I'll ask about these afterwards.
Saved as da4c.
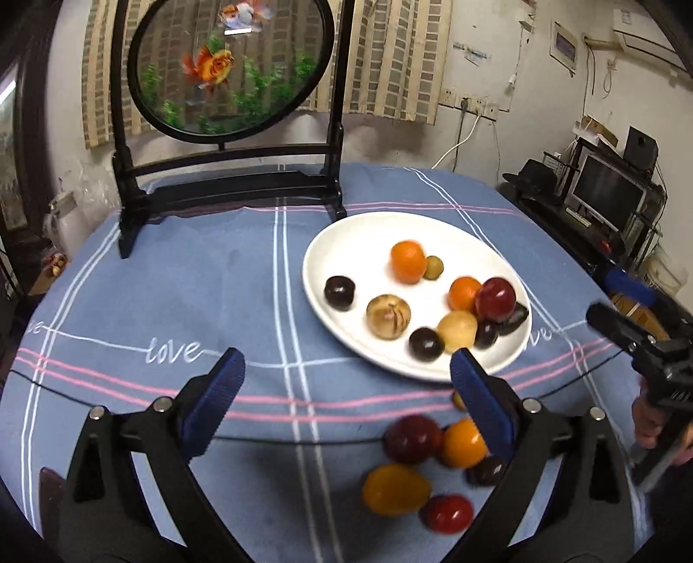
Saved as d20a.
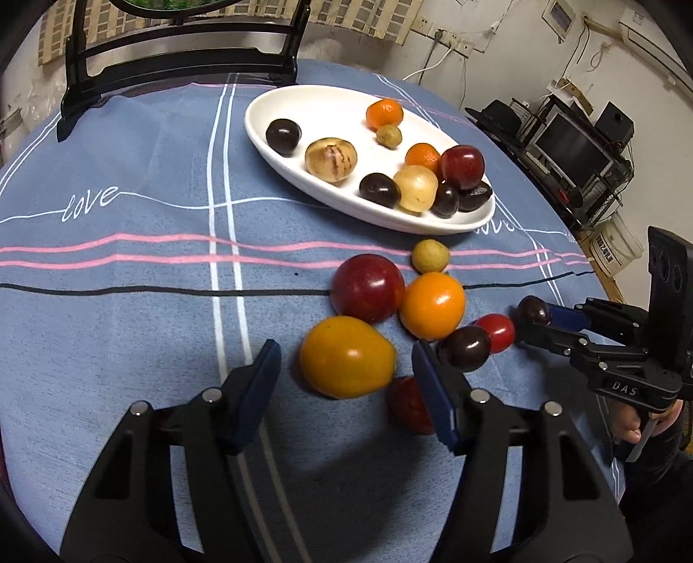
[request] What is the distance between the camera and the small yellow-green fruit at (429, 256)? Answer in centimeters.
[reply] 17.2 cm.
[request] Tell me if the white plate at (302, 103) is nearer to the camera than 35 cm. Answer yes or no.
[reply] Yes.
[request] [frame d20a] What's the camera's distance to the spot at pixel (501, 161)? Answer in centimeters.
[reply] 39.3 cm.
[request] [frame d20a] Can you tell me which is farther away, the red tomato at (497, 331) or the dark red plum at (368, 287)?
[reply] The red tomato.
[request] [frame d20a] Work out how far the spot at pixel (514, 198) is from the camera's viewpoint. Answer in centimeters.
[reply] 31.3 cm.
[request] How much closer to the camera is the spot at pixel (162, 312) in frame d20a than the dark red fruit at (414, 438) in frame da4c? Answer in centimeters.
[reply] 3.1 cm.
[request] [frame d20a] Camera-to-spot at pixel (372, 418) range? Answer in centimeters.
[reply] 11.9 cm.
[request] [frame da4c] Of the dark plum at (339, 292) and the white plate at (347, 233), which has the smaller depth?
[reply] The dark plum.
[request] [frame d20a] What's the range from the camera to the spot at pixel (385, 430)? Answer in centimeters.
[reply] 11.6 cm.
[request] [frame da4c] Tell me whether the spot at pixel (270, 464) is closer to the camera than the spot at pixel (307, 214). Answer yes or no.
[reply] Yes.
